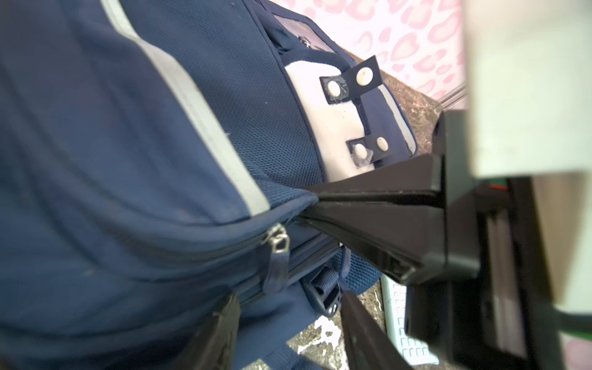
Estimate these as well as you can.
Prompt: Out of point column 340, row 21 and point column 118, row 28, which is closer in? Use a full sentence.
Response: Comparing point column 340, row 21 with point column 118, row 28, the nearer to the camera is point column 118, row 28.

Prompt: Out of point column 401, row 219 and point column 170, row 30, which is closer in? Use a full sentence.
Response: Comparing point column 401, row 219 with point column 170, row 30, the nearer to the camera is point column 401, row 219.

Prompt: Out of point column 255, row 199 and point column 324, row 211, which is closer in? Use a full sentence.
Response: Comparing point column 255, row 199 with point column 324, row 211, the nearer to the camera is point column 255, row 199.

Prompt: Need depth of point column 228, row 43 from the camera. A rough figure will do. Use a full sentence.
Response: By my estimate, point column 228, row 43 is 144 millimetres from the camera.

